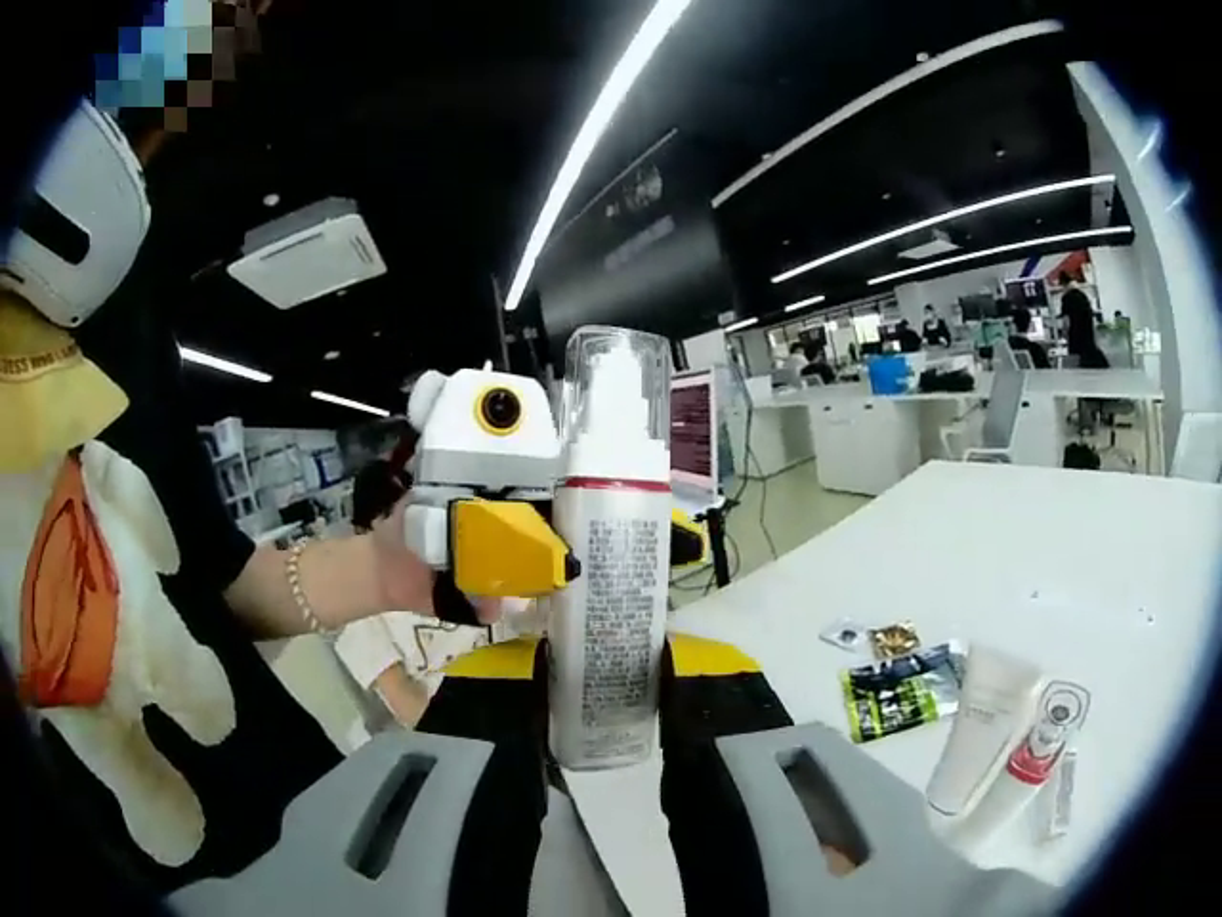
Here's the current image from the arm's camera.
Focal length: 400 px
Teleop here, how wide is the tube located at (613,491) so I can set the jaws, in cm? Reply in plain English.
To fit around the tube located at (613,491), the fingers should spread 2.3 centimeters.
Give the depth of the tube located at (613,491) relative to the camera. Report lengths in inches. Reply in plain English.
The tube located at (613,491) is at a depth of 3.5 inches.
